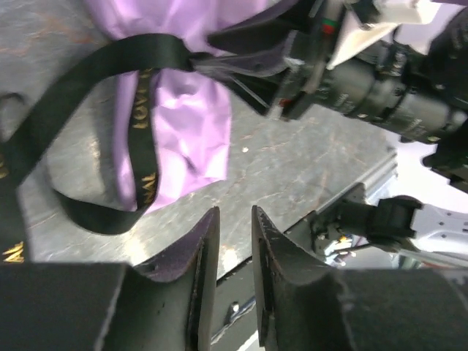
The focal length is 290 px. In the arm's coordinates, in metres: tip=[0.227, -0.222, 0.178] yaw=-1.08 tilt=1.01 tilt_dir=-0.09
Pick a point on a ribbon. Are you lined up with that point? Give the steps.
Ribbon: at (139, 55)
Where the gripper would land if lowered vertically: (132, 186)
Gap right in the image ≈ -0.003 m
Gap up in the image ≈ 0.106 m
Image right, in the arm's axes = (cos(yaw), sin(yaw)) = (cos(-1.08), sin(-1.08)) = (0.471, -0.882)
Image up, in the arm's axes = (-sin(yaw), cos(yaw)) = (0.882, 0.471)
Move = gap right · image right + gap up · image up = -0.003 · (0.471, -0.882) + 0.106 · (0.882, 0.471) = (0.092, 0.053) m
Target = tip + move = (0.227, -0.222) + (0.092, 0.053) = (0.319, -0.169) m
Distance to move = √(0.092² + 0.053²) = 0.106 m
Lined up (within 0.02 m)? 0.106 ≥ 0.02, so no
